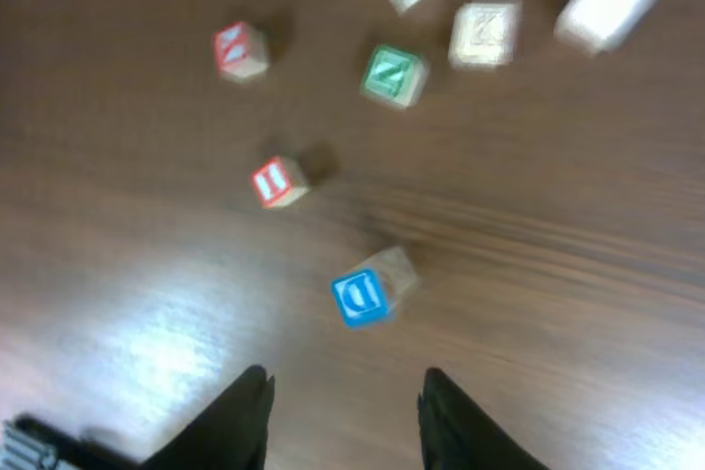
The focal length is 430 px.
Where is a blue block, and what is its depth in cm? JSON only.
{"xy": [355, 289], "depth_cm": 24.7}
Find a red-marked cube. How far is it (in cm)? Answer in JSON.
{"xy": [281, 184], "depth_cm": 34.4}
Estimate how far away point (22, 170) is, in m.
0.500
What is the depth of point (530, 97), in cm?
29.7
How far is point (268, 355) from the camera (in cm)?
39.0
